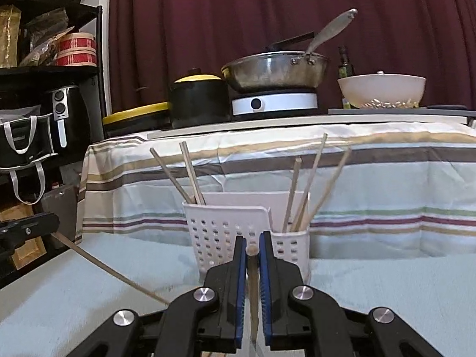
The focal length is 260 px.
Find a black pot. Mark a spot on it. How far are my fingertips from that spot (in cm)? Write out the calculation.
Where the fingertips would meet: at (254, 250), depth ≈ 12.9 cm
Black pot: at (197, 98), depth ≈ 76.7 cm
Ahead = object depth − fingertip depth = 76.7 − 12.9 = 63.8 cm
Right of the fingertips ≈ -17.1 cm
Down from the fingertips ≈ -28.7 cm
Straight-line distance = √(ahead² + right² + down²) = √(63.8² + (-17.1)² + (-28.7)²) = 72.0 cm
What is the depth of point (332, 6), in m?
0.83
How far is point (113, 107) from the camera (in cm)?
117.7
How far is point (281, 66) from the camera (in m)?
0.59
